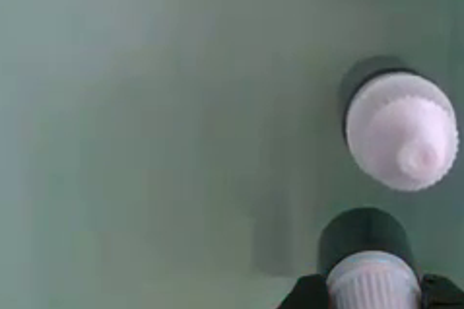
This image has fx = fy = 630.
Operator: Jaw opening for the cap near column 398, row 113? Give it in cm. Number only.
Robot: 1.7
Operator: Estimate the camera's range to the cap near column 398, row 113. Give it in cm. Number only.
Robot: 9.0
